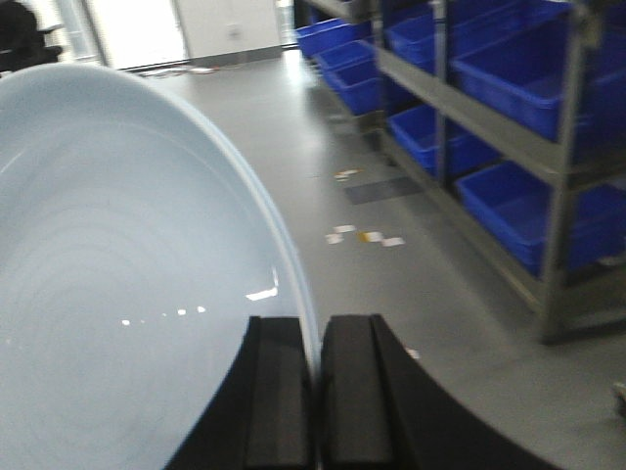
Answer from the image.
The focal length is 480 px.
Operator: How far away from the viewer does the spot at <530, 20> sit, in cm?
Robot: Close to 176.6 centimetres.
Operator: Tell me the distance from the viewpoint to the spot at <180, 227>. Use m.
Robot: Approximately 0.157 metres.
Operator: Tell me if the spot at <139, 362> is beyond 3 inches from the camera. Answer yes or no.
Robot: yes
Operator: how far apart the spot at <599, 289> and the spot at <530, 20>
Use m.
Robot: About 0.984 metres, straight-line.
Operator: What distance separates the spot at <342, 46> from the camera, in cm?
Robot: Estimated at 297.8 centimetres.
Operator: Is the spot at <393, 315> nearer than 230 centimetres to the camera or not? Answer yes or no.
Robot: yes
